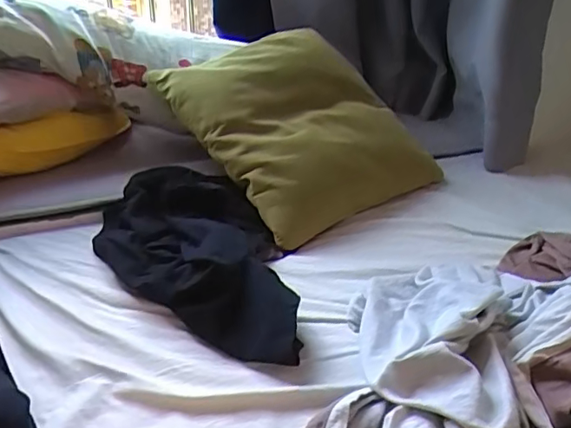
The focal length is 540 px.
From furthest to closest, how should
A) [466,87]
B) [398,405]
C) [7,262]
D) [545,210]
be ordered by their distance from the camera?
[466,87] → [545,210] → [7,262] → [398,405]

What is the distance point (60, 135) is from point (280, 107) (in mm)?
396

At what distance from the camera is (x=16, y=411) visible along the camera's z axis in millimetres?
475

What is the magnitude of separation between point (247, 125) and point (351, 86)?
11.04 inches

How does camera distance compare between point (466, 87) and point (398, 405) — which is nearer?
point (398, 405)

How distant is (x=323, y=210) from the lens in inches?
32.71

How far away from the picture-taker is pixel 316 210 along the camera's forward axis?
822 millimetres

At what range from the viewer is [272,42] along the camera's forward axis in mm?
1033

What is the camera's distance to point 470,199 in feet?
3.399

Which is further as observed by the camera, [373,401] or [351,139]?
[351,139]

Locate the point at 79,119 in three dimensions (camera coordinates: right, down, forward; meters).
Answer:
(-0.383, -0.177, 1.004)

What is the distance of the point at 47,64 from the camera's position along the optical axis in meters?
0.926

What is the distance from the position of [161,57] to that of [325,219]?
0.499m

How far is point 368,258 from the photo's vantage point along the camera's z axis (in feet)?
2.589

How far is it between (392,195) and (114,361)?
22.18 inches

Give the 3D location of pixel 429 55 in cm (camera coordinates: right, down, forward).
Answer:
(34.9, -38.2, 130.3)

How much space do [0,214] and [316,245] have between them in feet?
1.584

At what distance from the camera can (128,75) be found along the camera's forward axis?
0.960m

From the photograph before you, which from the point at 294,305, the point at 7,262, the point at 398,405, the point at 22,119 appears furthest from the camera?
the point at 22,119

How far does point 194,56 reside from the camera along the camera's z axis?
3.561 ft

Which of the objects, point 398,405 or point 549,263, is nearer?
point 398,405

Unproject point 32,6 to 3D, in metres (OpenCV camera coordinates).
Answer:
(-0.418, -0.343, 0.891)

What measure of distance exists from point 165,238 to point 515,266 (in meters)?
0.496
